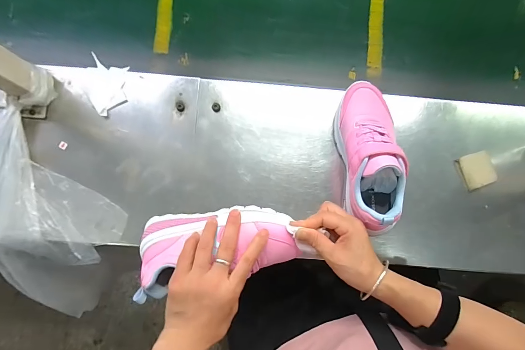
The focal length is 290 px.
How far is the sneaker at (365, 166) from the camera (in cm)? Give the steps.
Opposite edges: (360, 80), (383, 231)
Physical size across the view ≈ 21.5 cm
Size in the image = √((383 − 360)² + (231 − 80)²) = 153 px
Depth = focal length × physical size / size in the image = 290 × 21.5 / 153 = 40.8 cm
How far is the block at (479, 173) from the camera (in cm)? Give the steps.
Opposite edges: (470, 153), (484, 187)
Physical size across the view ≈ 5.7 cm
Size in the image = √((484 − 470)² + (187 − 153)²) = 37 px
Depth = focal length × physical size / size in the image = 290 × 5.7 / 37 = 44.7 cm
